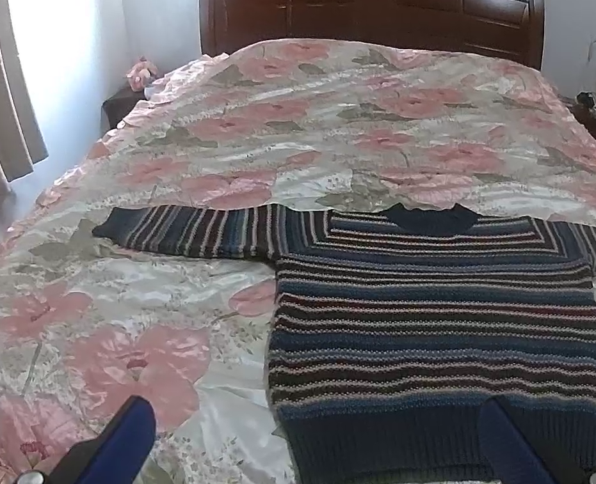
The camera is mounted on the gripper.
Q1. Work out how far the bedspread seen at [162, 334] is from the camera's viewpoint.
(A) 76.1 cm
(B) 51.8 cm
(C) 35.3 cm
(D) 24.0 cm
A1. (B) 51.8 cm

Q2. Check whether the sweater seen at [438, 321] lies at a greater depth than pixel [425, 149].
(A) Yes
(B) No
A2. (B) No

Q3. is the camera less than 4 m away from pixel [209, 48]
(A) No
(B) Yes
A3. (B) Yes

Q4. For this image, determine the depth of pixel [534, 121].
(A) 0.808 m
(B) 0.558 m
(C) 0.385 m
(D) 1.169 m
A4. (D) 1.169 m

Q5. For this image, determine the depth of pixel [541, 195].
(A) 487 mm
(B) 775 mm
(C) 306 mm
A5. (B) 775 mm

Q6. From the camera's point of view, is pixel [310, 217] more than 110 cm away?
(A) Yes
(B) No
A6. (B) No

